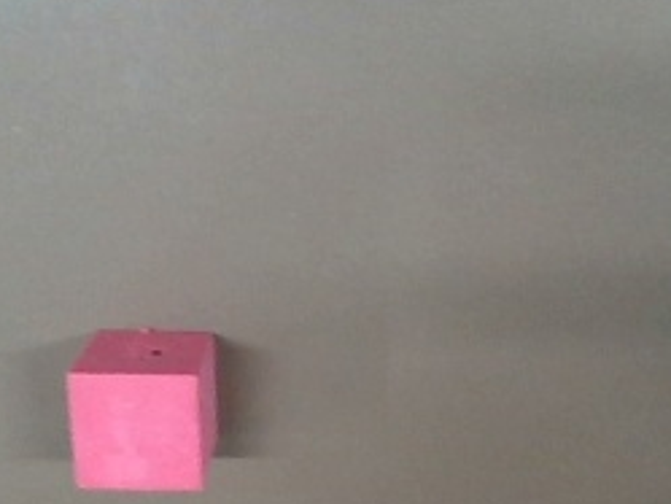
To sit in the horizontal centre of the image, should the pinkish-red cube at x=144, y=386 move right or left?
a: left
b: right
b
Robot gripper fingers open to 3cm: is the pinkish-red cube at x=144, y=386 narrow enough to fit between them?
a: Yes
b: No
b
